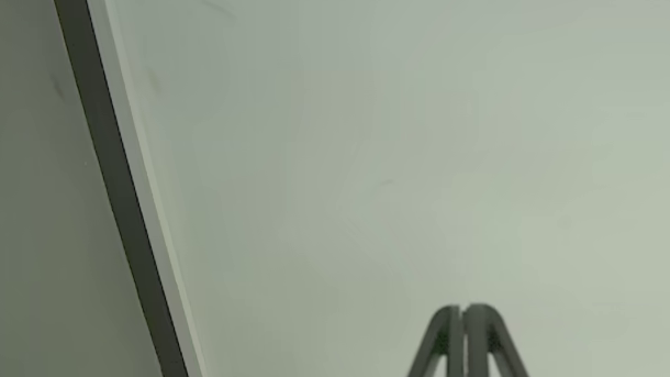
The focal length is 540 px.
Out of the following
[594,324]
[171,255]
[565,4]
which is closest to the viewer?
[565,4]

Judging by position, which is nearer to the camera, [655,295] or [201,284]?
[655,295]

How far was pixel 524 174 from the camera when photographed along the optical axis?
64.0cm

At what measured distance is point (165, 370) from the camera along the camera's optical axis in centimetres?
85.9

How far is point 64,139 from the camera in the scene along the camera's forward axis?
721mm

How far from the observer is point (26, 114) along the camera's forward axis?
0.67m

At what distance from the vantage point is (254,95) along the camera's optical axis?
2.282 ft

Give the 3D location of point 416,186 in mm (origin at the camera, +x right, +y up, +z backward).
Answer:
(103, 3, -679)

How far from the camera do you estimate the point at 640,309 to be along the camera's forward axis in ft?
2.12

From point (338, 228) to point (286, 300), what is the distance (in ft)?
0.46

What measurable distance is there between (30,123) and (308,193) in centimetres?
30.7

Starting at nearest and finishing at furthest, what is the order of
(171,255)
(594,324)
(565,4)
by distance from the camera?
(565,4) → (594,324) → (171,255)

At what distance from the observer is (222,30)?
681 millimetres

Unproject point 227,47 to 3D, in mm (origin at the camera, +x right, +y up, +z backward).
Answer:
(-117, 158, -686)

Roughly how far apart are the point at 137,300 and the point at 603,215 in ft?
2.17

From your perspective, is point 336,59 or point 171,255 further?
point 171,255

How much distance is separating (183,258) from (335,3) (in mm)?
399

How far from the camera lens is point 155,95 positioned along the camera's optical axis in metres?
0.73

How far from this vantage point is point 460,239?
2.245 ft

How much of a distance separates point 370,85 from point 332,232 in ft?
0.65

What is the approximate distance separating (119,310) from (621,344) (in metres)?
0.70

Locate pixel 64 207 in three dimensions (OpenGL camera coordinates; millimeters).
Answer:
(-315, -26, -711)

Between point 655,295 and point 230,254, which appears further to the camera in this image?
point 230,254
